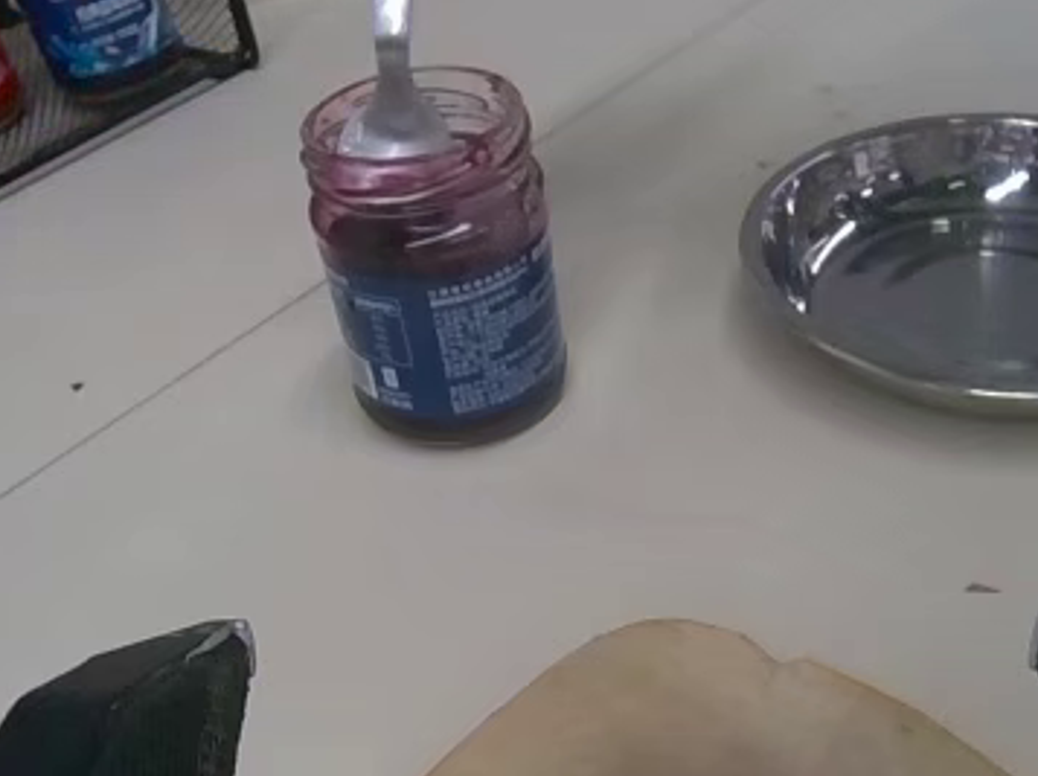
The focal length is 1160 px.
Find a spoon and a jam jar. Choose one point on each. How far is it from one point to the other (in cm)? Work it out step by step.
Spoon: pixel (399, 126), depth ≈ 26.1 cm
Jam jar: pixel (431, 242), depth ≈ 26.4 cm
Difference in the image plane ≈ 2.7 cm
Depth difference = 26.4 - 26.1 = 0.3 cm
Total distance = √(difference in the image plane² + depth difference²) = √(2.7² + 0.3²) = 2.7 cm
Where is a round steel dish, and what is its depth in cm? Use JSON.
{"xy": [990, 263], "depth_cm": 32.5}
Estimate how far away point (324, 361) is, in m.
0.34
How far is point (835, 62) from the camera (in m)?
0.45
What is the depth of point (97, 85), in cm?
48.1
